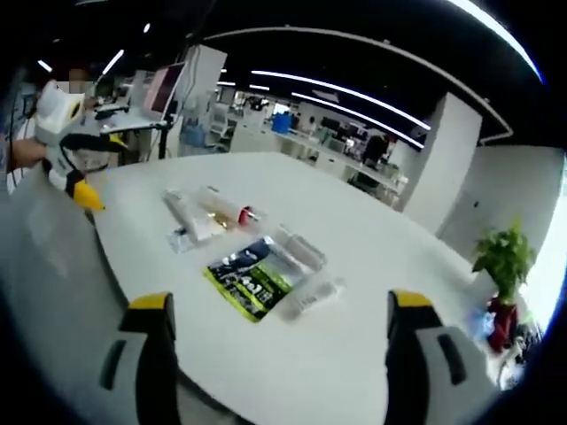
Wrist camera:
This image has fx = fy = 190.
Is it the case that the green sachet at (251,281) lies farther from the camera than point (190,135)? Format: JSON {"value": false}
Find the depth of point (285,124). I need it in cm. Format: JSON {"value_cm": 278.8}
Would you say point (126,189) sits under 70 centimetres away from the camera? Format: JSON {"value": true}
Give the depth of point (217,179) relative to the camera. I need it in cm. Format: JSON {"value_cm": 56.1}
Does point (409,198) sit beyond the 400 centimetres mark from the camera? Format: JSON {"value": false}
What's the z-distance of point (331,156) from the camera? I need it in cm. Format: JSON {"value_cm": 231.9}
